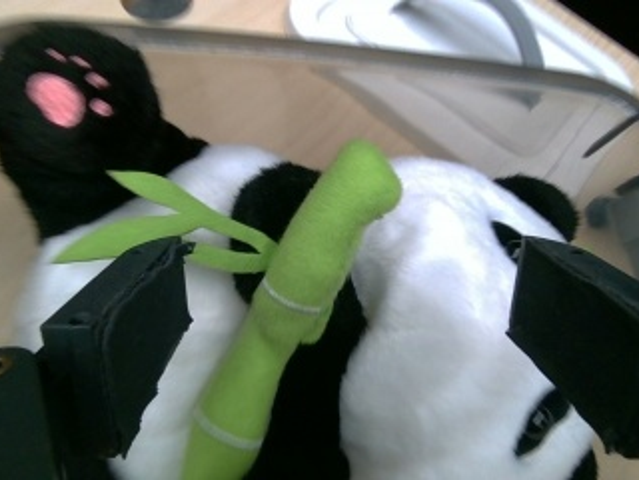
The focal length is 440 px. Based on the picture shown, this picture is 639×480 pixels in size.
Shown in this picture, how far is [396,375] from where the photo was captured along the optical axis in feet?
0.394

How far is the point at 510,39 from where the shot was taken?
344mm

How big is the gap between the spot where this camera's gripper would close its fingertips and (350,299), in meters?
0.025

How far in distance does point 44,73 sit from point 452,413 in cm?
14.0

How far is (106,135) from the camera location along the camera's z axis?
11.6cm

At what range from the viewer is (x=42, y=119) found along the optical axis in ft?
0.363

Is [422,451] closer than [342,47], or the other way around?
[422,451]

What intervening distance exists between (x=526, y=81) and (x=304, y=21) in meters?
0.206

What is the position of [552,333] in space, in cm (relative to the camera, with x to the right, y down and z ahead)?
(4.4, 1.8, 8.2)

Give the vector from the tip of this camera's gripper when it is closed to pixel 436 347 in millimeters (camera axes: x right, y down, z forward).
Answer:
(23, 21, 4)

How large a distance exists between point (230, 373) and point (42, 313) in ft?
0.175

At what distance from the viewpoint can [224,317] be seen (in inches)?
4.69

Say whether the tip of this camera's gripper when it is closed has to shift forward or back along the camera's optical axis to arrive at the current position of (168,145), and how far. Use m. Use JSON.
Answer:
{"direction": "forward", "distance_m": 0.020}

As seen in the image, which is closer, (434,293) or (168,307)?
(168,307)

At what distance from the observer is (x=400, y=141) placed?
287mm

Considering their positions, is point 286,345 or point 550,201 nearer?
point 286,345

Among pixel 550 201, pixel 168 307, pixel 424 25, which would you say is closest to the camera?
pixel 168 307

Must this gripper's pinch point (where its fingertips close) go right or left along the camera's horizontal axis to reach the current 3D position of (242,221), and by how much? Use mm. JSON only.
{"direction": "left", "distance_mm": 30}

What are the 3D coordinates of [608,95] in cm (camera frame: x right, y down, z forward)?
(10.2, -5.1, 15.4)

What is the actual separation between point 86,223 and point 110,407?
81 millimetres

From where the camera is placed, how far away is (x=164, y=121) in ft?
0.429

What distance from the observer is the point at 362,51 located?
0.470ft

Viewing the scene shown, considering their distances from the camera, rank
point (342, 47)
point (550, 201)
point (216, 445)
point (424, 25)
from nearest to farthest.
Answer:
point (216, 445) → point (342, 47) → point (550, 201) → point (424, 25)

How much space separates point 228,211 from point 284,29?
0.234m

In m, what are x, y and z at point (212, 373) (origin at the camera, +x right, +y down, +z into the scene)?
(-0.029, 0.036, 0.116)

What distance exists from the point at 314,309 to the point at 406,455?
5.3 cm

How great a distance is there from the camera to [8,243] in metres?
0.226
